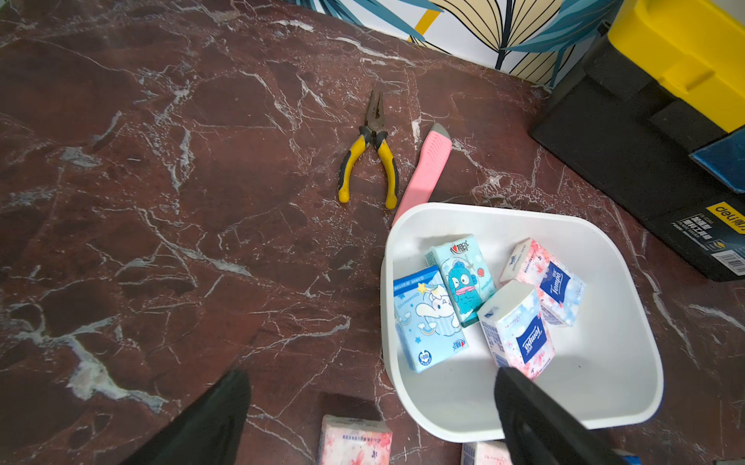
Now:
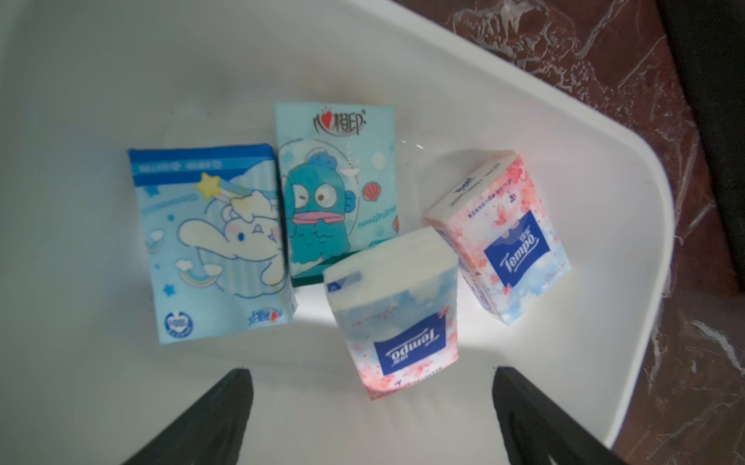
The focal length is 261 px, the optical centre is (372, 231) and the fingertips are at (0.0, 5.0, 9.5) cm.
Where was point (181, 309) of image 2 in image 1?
[424, 349]
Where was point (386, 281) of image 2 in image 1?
[511, 303]
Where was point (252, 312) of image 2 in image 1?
[453, 343]
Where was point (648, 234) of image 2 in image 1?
[610, 257]
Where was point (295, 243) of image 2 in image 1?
[459, 304]
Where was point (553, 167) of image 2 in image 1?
[550, 239]
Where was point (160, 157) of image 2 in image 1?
[401, 281]
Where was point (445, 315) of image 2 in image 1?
[540, 317]
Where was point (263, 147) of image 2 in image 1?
[435, 266]
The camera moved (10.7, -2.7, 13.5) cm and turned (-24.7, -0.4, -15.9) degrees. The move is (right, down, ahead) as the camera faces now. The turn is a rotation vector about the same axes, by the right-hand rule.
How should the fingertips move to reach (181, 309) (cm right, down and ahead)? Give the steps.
Same point in image 1: (424, 349)
Lens distortion: small
Corrected for the turn = (424, 349) rotated by (24.7, 0.4, 15.9) degrees = (404, 239)
Parallax in x = 404 - 181 = 223 px
Pixels from centre = 404 - 372 = 32 px
Depth = (focal length · move right - pixels from centre · move ahead) / parallax = (261 · 10.7 - 32 · 13.5) / 223 = (2792.7 - 432) / 223 = 2360.7 / 223 = 10.6 cm
Right of the camera ≈ -7.8 cm
Down from the camera ≈ 3.0 cm
Offset = (right, down, depth) - fingertips = (-7.8, 3.0, 10.6) - (0.0, 5.0, 9.5) = (-7.8, -2.0, 1.1) cm
Between the fingers? no
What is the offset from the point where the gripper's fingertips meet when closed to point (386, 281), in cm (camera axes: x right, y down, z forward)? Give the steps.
Same point in image 1: (511, 303)
Lens distortion: small
Corrected for the turn = (511, 303) rotated by (24.7, 0.4, 15.9) degrees = (497, 224)
Parallax in x = 497 - 386 = 111 px
Pixels from centre = 497 - 372 = 125 px
Depth = (focal length · move right - pixels from centre · move ahead) / parallax = (261 · 10.7 - 125 · 13.5) / 111 = (2792.7 - 1687.5) / 111 = 1105.2 / 111 = 10.0 cm
Right of the camera = (x - centre x) · depth / focal length = (386 - 372) · 10.0 / 261 = 0.5 cm
Down from the camera = (y - centre y) · depth / focal length = (281 - 231) · 10.0 / 261 = 1.9 cm
Offset = (right, down, depth) - fingertips = (0.5, 1.9, 10.0) - (0.0, 5.0, 9.5) = (0.5, -3.1, 0.5) cm
Between the fingers? no
